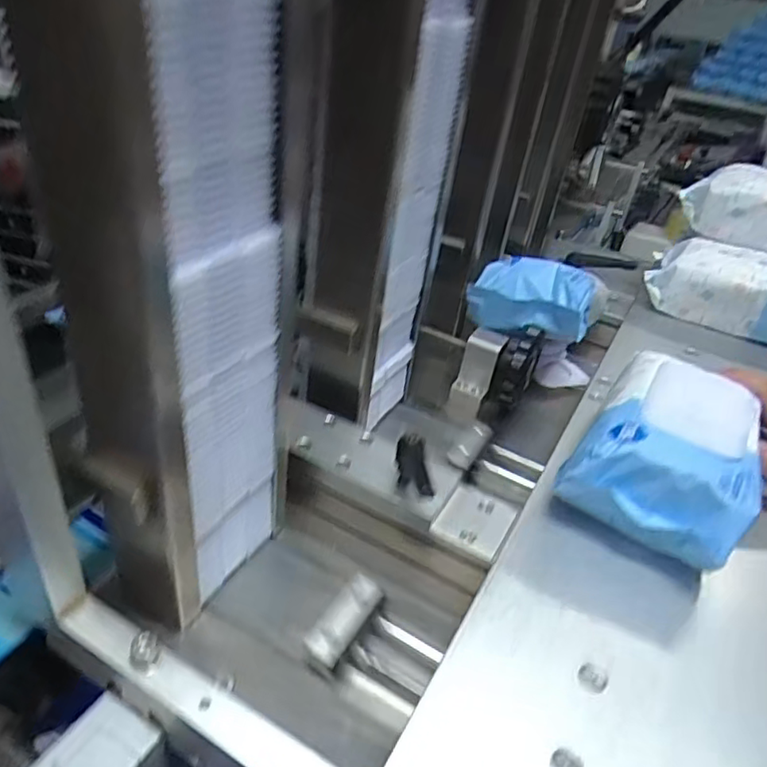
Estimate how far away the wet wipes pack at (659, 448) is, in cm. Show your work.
Opposite edges: (595, 418), (761, 511)
Real size ≈ 12.6 cm
Size in the image = √((761 − 595)² + (511 − 418)²) = 190 px
Focal length ≈ 620 px
Distance from the camera = focal length × real size ÷ size in the image = 620 × 12.6 ÷ 190 = 41.1 cm
